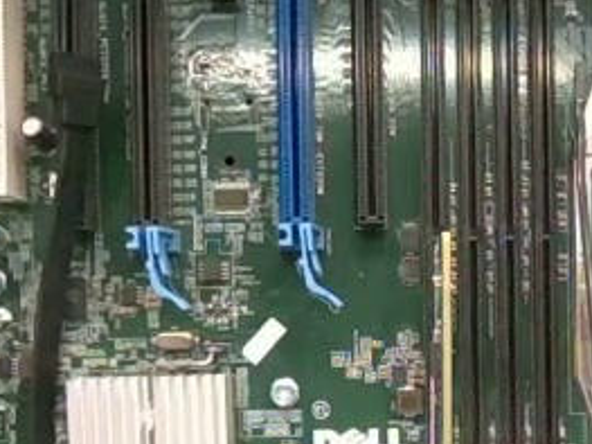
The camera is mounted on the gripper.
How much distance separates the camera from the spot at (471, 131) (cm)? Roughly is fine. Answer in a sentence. The depth of the spot at (471, 131) is 25 centimeters.
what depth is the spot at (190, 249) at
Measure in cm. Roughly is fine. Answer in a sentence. The spot at (190, 249) appears at a camera distance of 26 centimeters.
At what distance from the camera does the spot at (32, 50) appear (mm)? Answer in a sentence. From the lens, the spot at (32, 50) is about 270 millimeters away.
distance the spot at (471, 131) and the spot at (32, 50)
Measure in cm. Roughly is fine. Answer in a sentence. A string stretched from the spot at (471, 131) to the spot at (32, 50) would measure 13 centimeters.
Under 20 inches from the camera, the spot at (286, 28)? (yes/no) Yes
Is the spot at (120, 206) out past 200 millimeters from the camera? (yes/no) Yes
